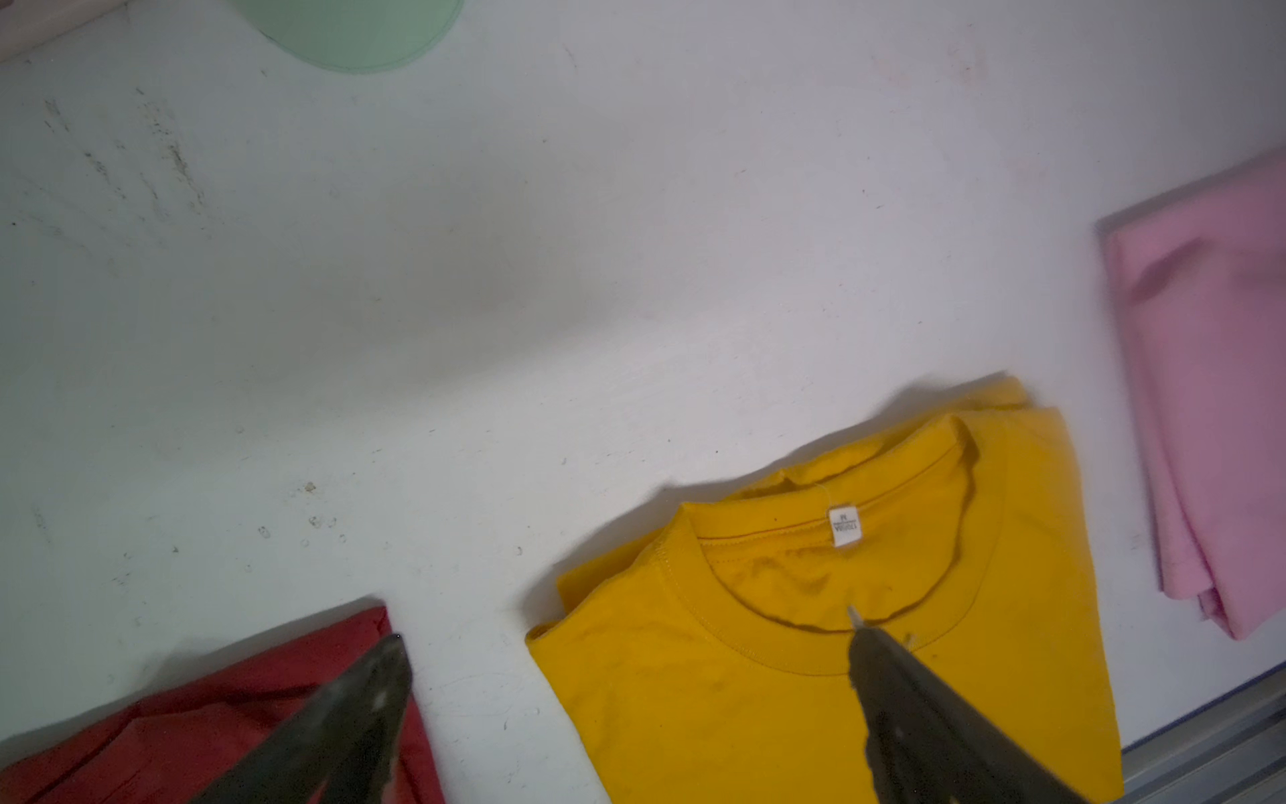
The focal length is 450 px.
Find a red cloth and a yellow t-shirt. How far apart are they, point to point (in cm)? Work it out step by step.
Red cloth: at (149, 755), depth ≈ 18.1 cm
Yellow t-shirt: at (694, 662), depth ≈ 21.8 cm
Difference across the image ≈ 22.5 cm
Depth difference = 21.8 - 18.1 = 3.7 cm
Straight-line distance = √(difference across the image² + depth difference²) = √(22.5² + 3.7²) = 22.8 cm
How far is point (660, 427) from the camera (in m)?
0.223
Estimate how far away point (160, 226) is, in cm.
19.2
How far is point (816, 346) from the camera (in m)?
0.230
